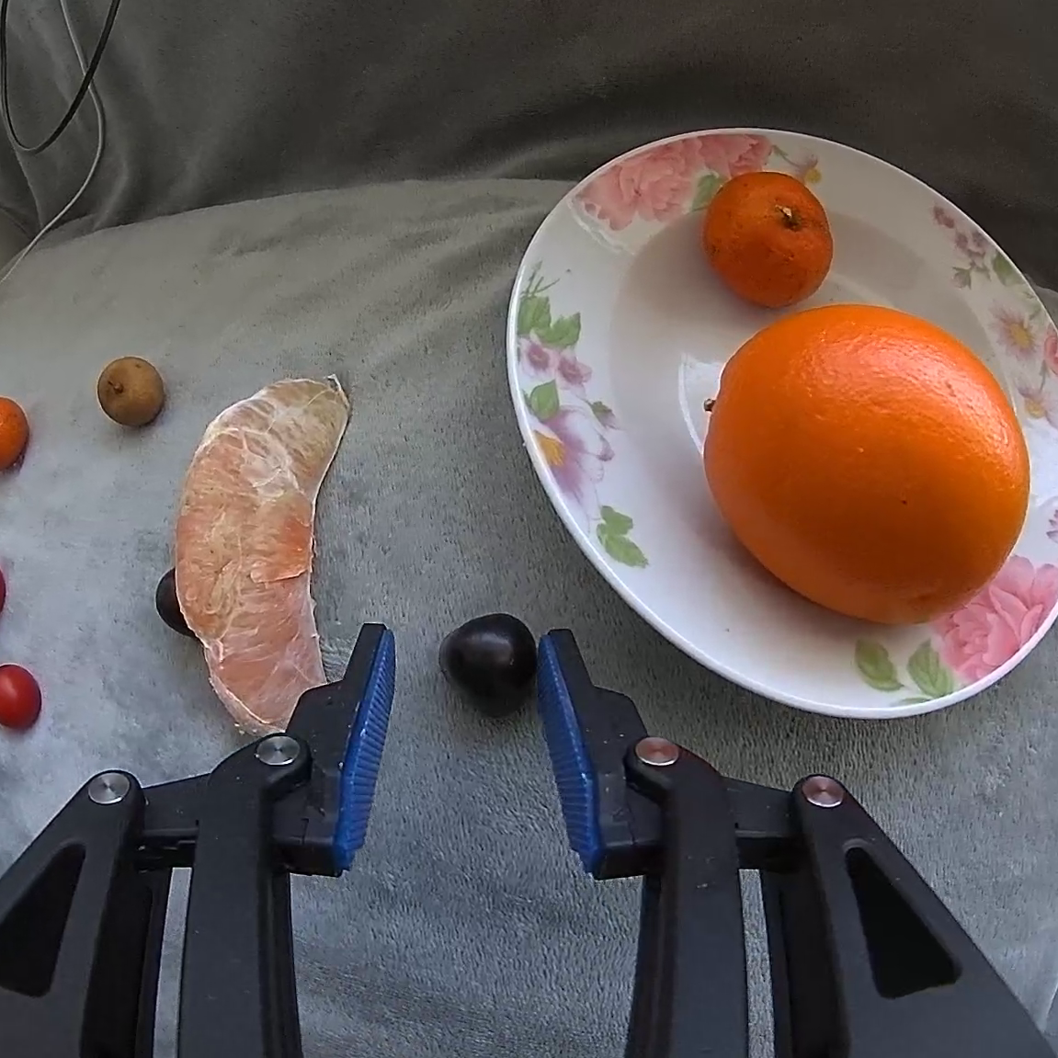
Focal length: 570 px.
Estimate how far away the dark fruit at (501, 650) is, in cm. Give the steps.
Actual span ≈ 2.0 cm
Edge pixels: (464, 692), (525, 625)
Span in pixels = √((525 − 464)² + (692 − 625)²) = 91 px
Depth = focal length × actual span / span in pixels = 570 × 2.0 / 91 = 12.5 cm
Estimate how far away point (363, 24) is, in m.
0.166
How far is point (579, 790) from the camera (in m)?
0.075
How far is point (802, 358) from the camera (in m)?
0.089
